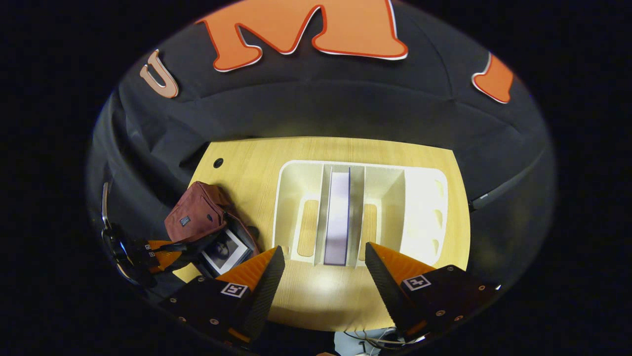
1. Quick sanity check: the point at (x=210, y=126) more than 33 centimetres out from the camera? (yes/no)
yes
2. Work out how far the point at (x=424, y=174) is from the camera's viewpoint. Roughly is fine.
27 centimetres
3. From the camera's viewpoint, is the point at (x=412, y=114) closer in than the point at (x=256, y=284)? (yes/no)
no
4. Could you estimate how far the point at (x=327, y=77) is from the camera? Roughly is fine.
25 centimetres
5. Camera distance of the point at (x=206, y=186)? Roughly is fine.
41 centimetres
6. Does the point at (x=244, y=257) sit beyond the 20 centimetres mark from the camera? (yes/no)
yes
